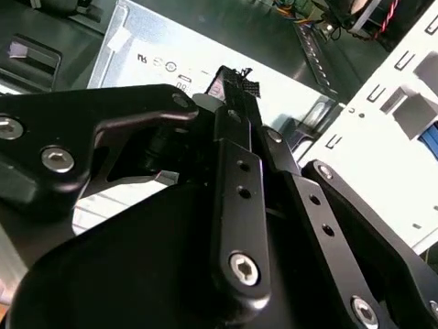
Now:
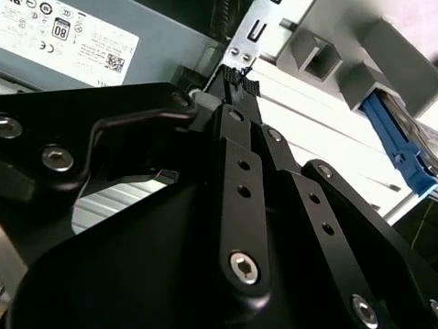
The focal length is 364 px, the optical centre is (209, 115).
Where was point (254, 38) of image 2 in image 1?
[372, 100]
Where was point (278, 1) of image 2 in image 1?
[400, 68]
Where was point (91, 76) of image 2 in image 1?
hidden
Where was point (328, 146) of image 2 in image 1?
[378, 170]
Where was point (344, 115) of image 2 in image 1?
[395, 142]
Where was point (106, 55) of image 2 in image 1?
hidden
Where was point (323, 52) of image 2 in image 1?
hidden
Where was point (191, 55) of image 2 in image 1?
[302, 109]
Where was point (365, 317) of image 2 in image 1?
on the gripper
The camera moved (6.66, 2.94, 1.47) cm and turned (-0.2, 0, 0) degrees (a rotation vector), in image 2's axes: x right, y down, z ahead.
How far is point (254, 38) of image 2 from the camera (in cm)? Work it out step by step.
Same point in image 1: (372, 100)
Lens distortion: small
With the camera's turn undone = (372, 100) rotated by (0.2, 0, 0) degrees = (372, 99)
Disparity in x = 372 - 254 = 118 px
Pixels from centre = 372 - 209 = 163 px
Depth = (focal length · move right - pixels from centre · move ahead) / disparity = (364 · 6.66 - 163 · 1.47) / 118 = (2424.24 - 239.61) / 118 = 2184.63 / 118 = 18.5 cm
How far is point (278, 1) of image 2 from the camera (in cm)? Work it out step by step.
Same point in image 1: (400, 68)
Lens distortion: small
With the camera's turn undone = (400, 68) rotated by (0.2, 0, 0) degrees = (400, 67)
Disparity in x = 400 - 278 = 122 px
Pixels from centre = 400 - 209 = 191 px
Depth = (focal length · move right - pixels from centre · move ahead) / disparity = (364 · 6.66 - 191 · 1.47) / 122 = (2424.24 - 280.77) / 122 = 2143.47 / 122 = 17.6 cm
